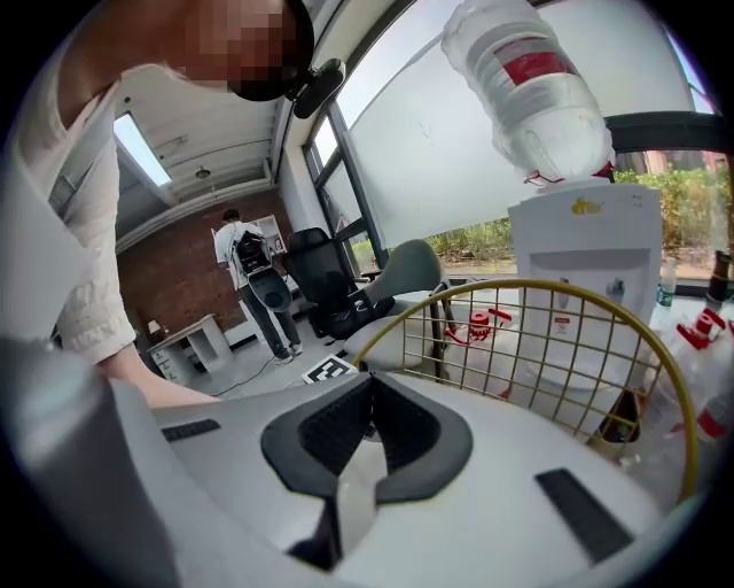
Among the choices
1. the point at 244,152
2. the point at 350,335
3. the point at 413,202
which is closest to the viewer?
the point at 350,335

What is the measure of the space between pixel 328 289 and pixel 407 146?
1.263 meters

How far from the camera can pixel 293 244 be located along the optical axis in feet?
4.270

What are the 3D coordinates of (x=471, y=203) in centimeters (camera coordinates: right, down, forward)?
(61.7, -52.7, 90.2)

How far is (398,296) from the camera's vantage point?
49.05 inches

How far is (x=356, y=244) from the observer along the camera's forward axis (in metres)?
2.199

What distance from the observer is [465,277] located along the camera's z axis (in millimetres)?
1155

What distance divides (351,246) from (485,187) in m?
1.774

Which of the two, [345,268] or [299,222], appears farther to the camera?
[299,222]

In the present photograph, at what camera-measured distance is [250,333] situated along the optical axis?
2.791 metres

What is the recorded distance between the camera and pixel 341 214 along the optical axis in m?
2.159

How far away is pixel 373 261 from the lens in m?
2.068

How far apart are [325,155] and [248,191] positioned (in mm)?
1727

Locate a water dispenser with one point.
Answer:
(585, 277)

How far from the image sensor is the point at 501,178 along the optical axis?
2.282ft

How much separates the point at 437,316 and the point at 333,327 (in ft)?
2.304

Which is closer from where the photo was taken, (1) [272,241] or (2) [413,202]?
(2) [413,202]

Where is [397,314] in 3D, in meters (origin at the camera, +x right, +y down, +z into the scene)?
(0.185, 0.165, 1.179)
